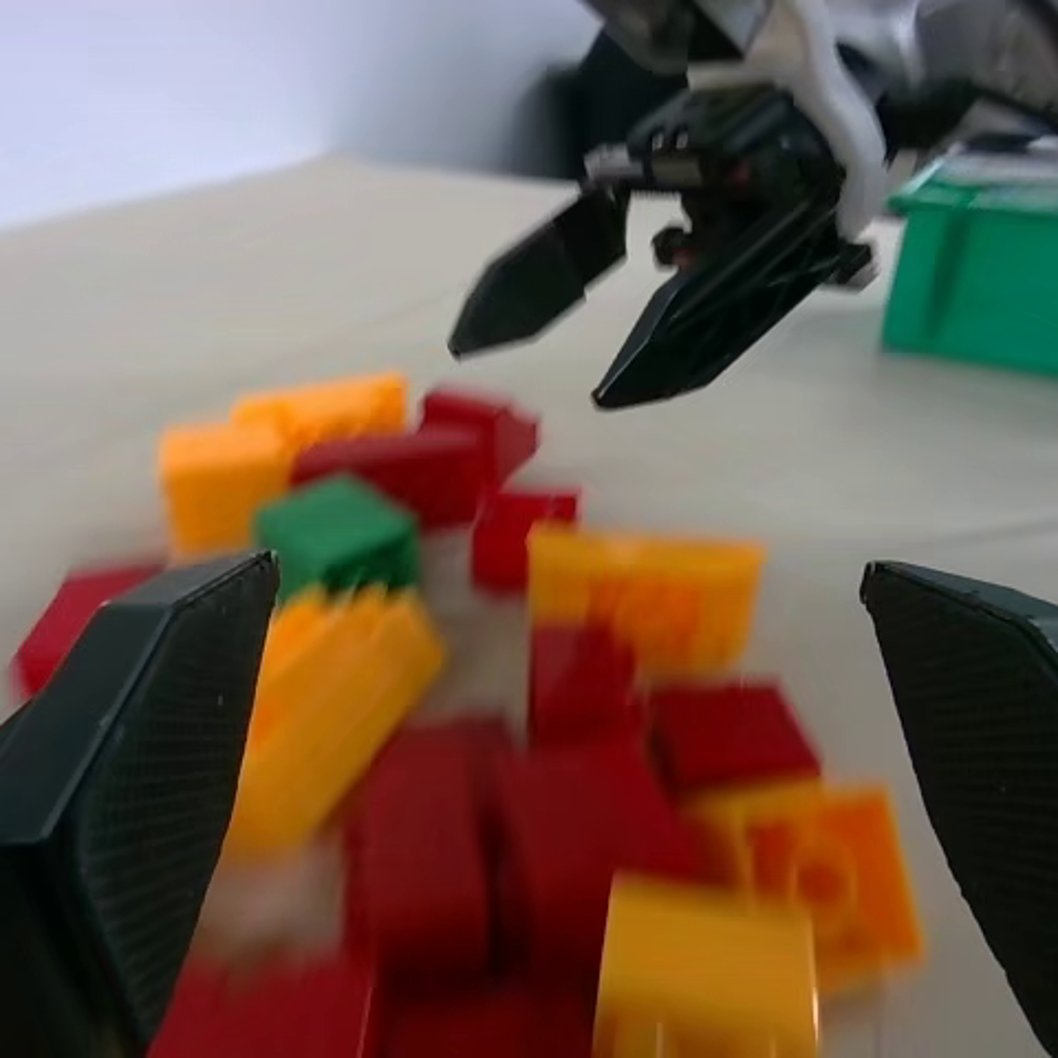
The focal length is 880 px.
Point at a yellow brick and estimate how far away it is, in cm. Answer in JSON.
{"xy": [704, 975], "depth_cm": 12.2}
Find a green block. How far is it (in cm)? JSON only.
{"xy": [338, 534], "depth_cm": 23.2}
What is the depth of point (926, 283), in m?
0.429
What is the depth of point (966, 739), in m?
0.082
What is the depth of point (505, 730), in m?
0.178
